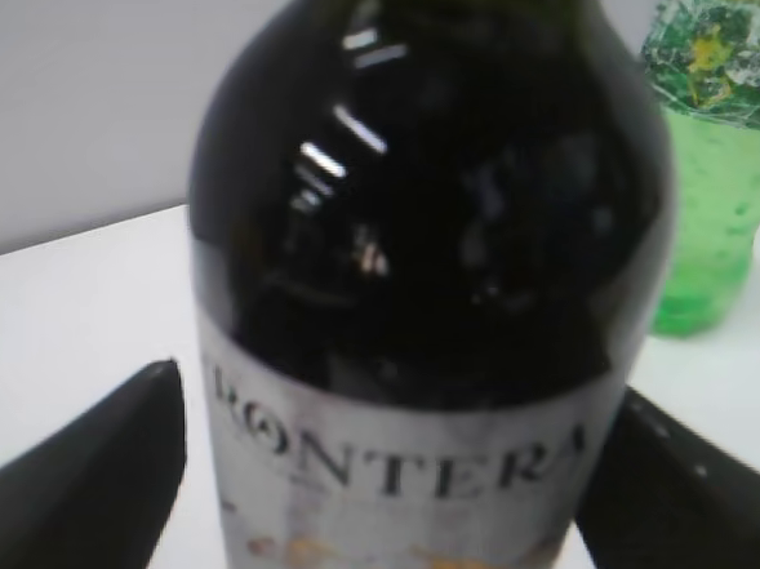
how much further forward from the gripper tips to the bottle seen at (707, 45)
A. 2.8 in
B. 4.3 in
B
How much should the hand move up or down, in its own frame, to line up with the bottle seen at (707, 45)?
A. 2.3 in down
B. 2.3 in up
B
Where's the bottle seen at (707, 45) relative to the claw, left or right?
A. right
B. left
A
